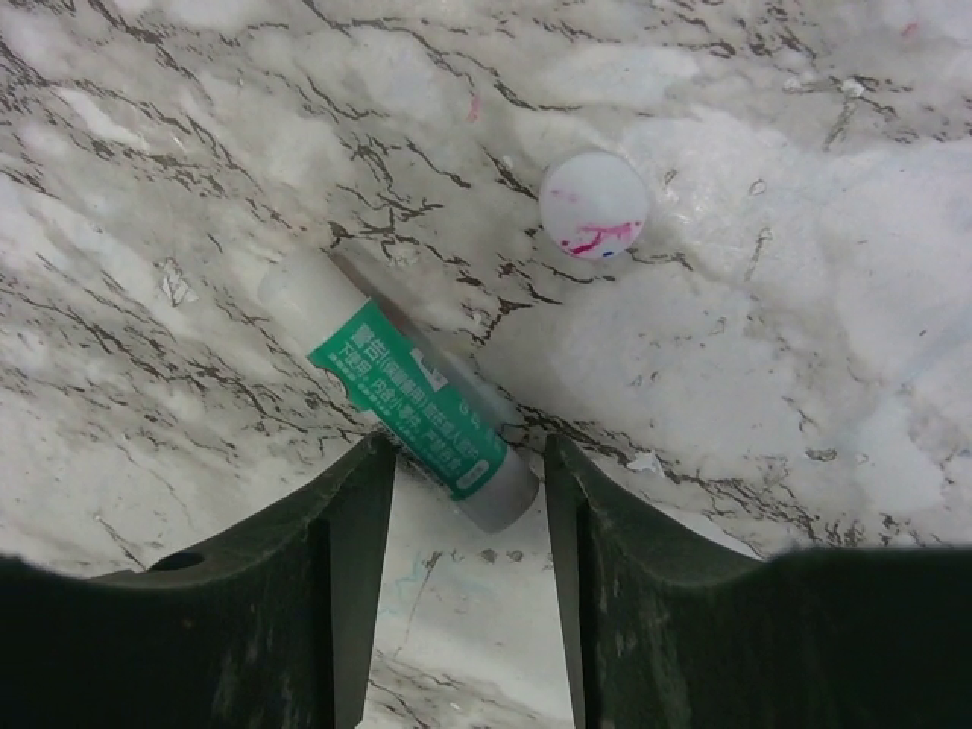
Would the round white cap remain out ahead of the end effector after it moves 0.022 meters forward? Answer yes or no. No
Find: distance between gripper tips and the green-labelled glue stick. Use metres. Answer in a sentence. It measures 0.022 meters.
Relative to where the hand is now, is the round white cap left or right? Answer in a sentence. It's right for the round white cap.
